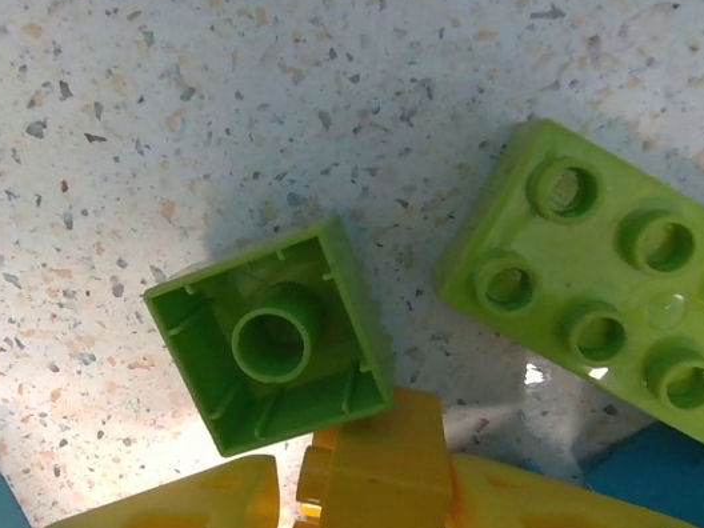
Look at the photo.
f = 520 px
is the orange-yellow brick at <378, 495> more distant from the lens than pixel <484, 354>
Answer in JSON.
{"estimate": false}
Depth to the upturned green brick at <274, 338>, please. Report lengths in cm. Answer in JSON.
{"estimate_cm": 9.8}
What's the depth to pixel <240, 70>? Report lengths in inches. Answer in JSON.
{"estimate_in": 3.8}
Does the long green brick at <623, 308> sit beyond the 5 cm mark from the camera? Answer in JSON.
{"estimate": true}
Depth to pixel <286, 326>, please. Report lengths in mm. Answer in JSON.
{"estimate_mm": 98}
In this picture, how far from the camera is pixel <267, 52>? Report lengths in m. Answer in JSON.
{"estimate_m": 0.095}
